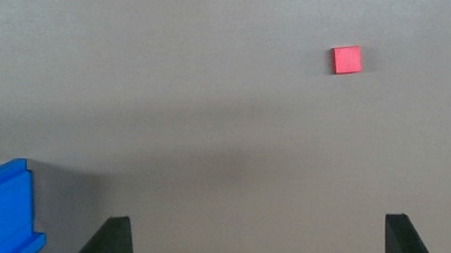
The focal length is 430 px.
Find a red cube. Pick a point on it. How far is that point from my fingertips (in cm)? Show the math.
Where the fingertips would meet: at (259, 222), depth ≈ 16.4 cm
Red cube: at (345, 57), depth ≈ 61.2 cm
Forward = object depth - fingertip depth = 61.2 - 16.4 = 44.8 cm
Right of the fingertips ≈ 9.3 cm
Down from the fingertips ≈ -7.1 cm
Straight-line distance = √(forward² + right² + down²) = √(44.8² + 9.3² + (-7.1)²) = 46.3 cm
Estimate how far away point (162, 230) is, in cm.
65.6
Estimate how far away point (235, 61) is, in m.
0.64
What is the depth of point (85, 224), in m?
0.66
